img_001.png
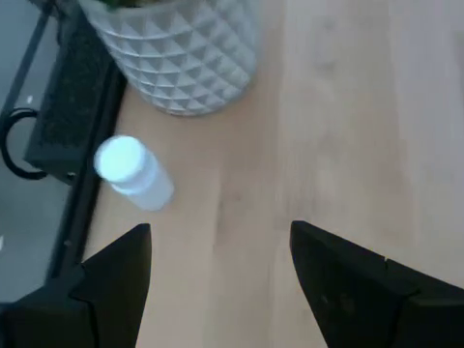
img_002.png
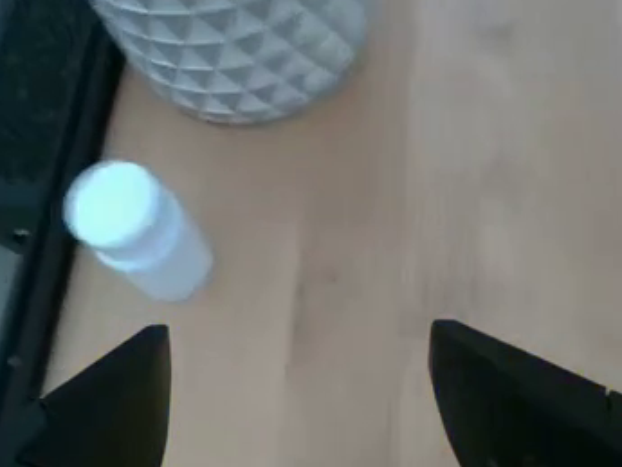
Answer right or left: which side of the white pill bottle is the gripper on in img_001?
right
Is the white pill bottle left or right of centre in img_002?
left
